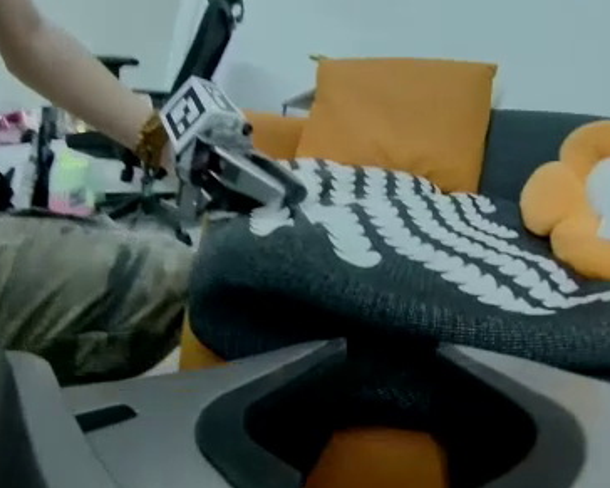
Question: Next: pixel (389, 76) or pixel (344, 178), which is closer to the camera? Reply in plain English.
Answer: That's pixel (344, 178).

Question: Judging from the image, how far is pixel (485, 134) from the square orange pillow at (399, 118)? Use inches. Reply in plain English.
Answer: The distance is about 8.4 inches.

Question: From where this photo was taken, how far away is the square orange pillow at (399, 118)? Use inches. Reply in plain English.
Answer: I'd say 21.0 inches.

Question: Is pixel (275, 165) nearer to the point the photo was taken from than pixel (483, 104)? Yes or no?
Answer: yes

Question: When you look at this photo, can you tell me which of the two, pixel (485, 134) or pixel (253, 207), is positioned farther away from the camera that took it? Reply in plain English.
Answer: Pixel (485, 134), I'd say.

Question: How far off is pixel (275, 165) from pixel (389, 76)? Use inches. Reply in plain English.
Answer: Roughly 17.6 inches in a straight line.

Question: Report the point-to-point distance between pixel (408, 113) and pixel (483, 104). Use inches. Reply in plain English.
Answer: approx 7.5 inches

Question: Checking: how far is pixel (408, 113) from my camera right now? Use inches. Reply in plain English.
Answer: Somewhere near 20.6 inches.

